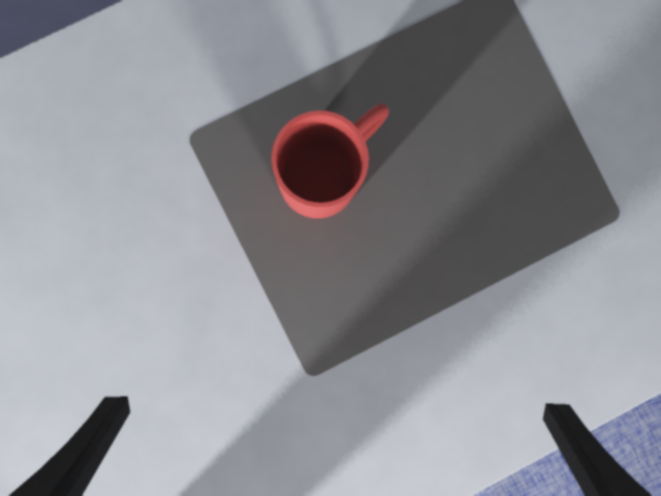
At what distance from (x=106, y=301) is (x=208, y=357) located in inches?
3.81

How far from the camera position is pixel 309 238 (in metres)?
0.441

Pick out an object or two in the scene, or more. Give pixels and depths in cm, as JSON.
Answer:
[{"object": "mug", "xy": [323, 159], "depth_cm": 43.9}]

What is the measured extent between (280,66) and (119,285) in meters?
0.231

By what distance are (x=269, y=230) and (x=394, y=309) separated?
12.6cm

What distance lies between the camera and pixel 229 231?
0.439 m

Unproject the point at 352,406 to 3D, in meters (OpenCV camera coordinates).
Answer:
(0.019, 0.135, 0.441)

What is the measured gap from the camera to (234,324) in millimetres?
438

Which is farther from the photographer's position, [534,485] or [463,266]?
[534,485]

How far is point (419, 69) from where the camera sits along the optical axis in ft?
1.472

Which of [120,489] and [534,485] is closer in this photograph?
[120,489]

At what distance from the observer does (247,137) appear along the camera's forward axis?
0.441 metres

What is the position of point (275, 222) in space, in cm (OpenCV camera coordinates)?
(-4.7, -2.2, 44.0)

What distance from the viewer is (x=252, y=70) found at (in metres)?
0.443

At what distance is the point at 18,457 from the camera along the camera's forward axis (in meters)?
0.428

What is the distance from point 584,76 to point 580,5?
2.51 inches

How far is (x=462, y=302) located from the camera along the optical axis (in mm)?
447
